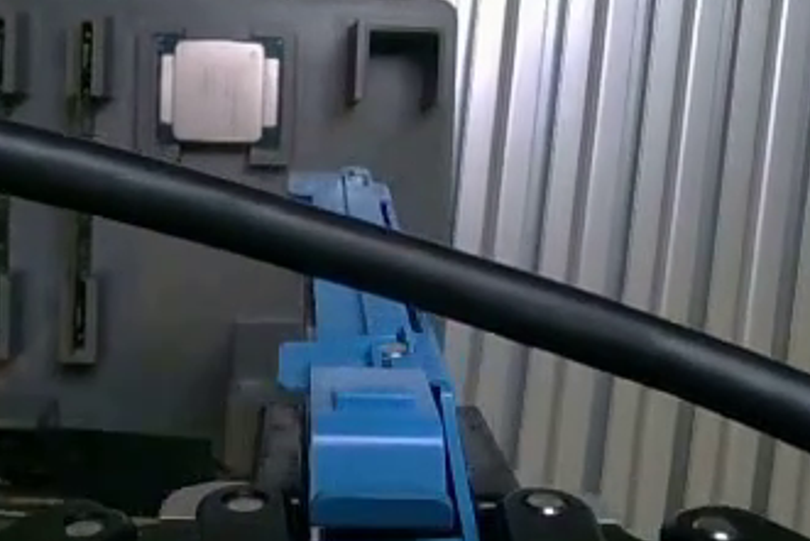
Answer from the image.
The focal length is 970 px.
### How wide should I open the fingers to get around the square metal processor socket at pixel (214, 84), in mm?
Just about 48 mm.

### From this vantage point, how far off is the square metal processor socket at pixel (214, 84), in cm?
It's about 40.3 cm away.

